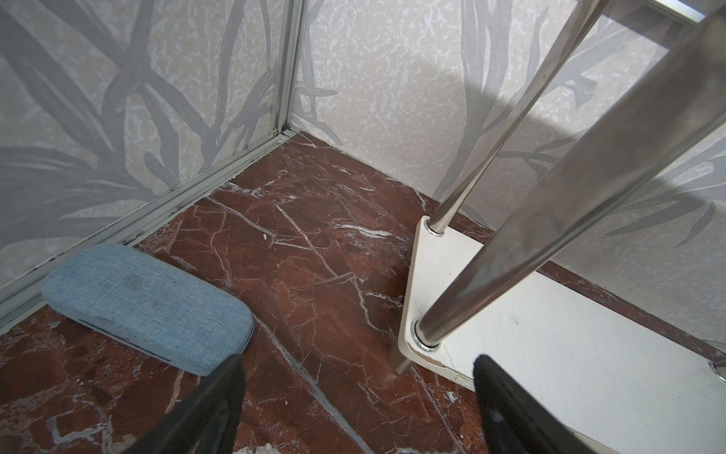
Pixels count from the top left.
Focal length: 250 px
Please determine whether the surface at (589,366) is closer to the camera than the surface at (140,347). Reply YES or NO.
NO
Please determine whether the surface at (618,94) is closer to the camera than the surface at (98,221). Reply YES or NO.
NO
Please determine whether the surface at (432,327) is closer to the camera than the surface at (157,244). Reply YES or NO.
YES
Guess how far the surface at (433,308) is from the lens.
~219 millimeters
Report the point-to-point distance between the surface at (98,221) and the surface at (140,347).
~210 millimeters
